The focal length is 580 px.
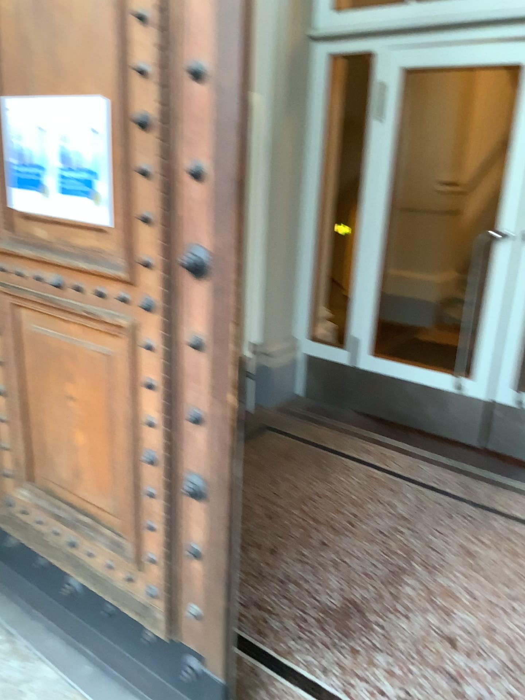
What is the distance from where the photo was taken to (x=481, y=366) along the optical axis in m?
3.30

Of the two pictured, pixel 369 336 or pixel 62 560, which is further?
pixel 369 336

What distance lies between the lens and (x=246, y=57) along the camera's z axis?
1107 mm

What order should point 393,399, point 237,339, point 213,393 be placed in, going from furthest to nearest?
point 393,399 > point 213,393 > point 237,339

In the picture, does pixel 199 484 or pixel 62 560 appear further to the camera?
pixel 62 560

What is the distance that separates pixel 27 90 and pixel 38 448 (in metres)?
1.09

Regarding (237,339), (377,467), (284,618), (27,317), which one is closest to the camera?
(237,339)

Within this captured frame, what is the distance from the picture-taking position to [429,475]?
3064mm

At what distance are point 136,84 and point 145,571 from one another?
1.28 meters

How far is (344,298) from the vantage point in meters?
3.87

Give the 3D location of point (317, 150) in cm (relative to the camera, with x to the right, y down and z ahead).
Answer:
(35, -121, 366)

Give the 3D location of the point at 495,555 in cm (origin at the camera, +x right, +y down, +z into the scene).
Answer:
(99, 90, 247)

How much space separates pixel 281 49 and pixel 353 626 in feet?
9.82

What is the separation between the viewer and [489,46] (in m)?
2.96

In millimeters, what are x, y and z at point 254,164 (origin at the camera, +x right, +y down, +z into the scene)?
(-42, -1048, 3416)

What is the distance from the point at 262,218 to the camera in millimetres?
3562

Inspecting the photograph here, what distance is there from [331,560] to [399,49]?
2.66m

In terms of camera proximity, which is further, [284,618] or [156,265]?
[284,618]

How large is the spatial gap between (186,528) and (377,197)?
101 inches

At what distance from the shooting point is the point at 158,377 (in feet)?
4.68

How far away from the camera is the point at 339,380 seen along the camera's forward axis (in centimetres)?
386

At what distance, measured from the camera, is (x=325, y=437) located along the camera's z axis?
3.48 m

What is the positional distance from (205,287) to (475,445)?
2.64 m
